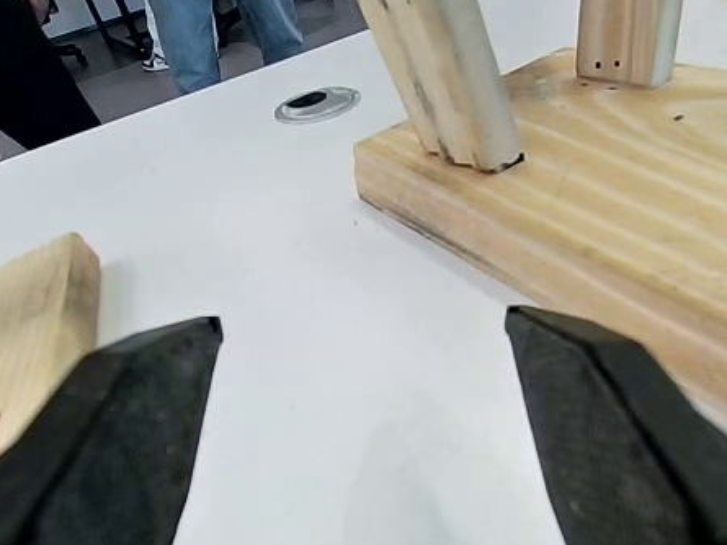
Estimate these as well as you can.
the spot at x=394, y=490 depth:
5.3 inches.
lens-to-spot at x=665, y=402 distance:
2.4 inches.
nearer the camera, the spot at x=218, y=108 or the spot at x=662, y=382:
The spot at x=662, y=382.
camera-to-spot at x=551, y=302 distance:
6.9 inches.
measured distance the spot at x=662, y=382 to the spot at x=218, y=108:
15.7 inches.
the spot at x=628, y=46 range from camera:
9.2 inches.
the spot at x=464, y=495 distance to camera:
5.1 inches.
